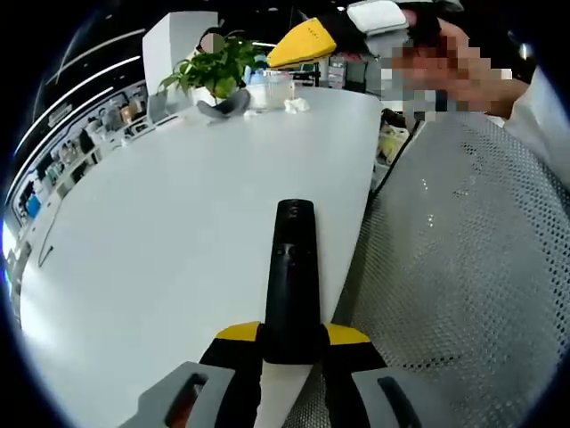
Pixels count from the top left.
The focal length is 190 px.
From the camera's viewpoint, the farther of the spot at (297,102) and the spot at (226,248) is the spot at (297,102).
From the camera's viewpoint, the farther of the spot at (333,300) and the spot at (344,74) is the spot at (344,74).
From the camera's viewpoint, the farther of the spot at (275,78) and the spot at (161,301) is the spot at (275,78).
